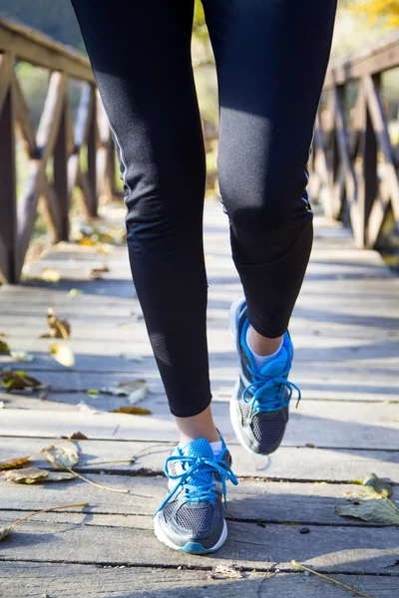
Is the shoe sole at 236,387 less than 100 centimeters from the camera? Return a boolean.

False

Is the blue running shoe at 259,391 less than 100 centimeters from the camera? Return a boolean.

False

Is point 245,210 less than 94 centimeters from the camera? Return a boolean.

False

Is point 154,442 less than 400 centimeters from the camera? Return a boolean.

True

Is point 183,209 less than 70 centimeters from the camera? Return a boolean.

False

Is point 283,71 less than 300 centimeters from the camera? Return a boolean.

True

